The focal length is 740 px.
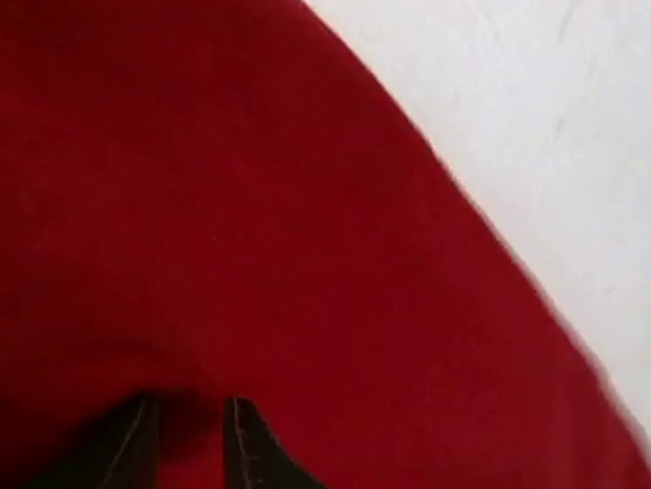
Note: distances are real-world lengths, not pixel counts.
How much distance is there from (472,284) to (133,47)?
12.1 cm

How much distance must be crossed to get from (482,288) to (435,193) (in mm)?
41

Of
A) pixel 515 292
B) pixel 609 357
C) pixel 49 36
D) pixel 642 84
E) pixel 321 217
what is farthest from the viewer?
pixel 609 357

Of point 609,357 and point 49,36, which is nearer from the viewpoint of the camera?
point 49,36

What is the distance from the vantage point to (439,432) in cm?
21.3

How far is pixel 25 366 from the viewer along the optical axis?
0.116 meters

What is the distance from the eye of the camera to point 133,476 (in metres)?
0.117

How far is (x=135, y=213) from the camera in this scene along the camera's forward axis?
0.126 metres

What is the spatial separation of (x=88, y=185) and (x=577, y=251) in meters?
0.188

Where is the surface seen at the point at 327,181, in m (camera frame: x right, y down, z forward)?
(0.000, -0.013, 0.157)

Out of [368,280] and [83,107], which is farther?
[368,280]

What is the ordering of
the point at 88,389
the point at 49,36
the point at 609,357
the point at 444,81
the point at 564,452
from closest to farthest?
the point at 49,36
the point at 88,389
the point at 444,81
the point at 564,452
the point at 609,357

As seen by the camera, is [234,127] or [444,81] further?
[444,81]

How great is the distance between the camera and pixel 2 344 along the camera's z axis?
0.112m

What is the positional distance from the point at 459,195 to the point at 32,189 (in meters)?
0.113

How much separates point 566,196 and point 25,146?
0.585ft

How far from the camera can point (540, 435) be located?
0.259 meters

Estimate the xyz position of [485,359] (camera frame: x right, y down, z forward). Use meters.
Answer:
(0.046, 0.034, 0.221)

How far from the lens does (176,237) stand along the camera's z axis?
13.3 cm

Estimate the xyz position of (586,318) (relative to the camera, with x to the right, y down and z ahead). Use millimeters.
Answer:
(95, 28, 285)

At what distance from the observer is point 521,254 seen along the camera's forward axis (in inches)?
9.21

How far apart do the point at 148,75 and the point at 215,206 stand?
0.028 meters

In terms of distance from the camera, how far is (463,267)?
0.658ft
